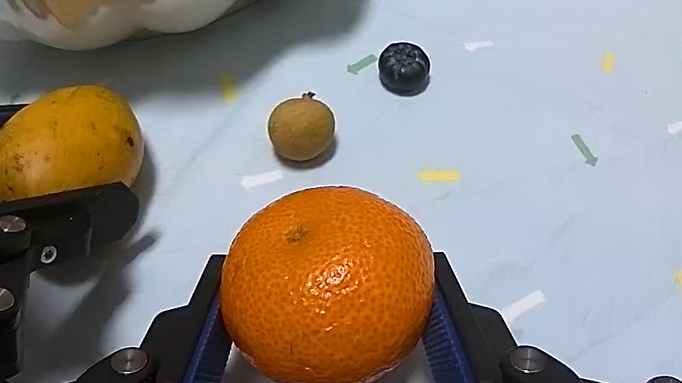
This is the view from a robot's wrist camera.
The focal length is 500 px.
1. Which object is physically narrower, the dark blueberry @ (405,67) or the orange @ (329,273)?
the dark blueberry
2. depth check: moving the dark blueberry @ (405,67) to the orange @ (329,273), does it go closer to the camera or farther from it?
closer
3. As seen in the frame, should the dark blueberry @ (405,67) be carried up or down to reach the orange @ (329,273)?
down
